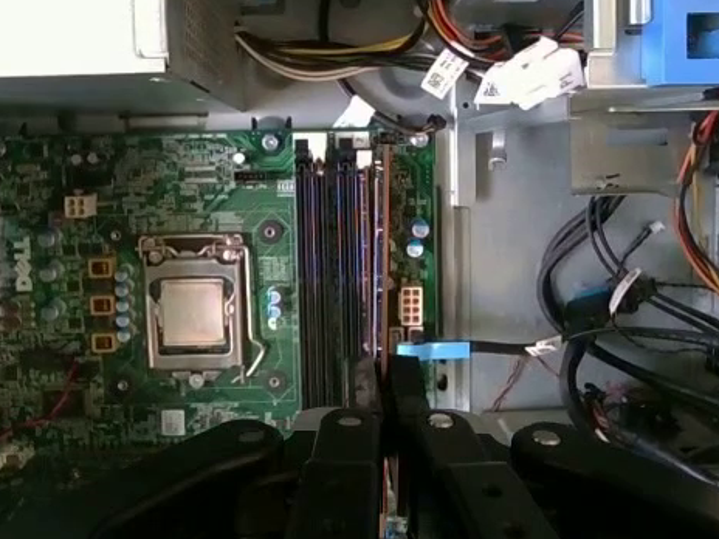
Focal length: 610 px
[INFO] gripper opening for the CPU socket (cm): 5.0
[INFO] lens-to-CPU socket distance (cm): 29.5
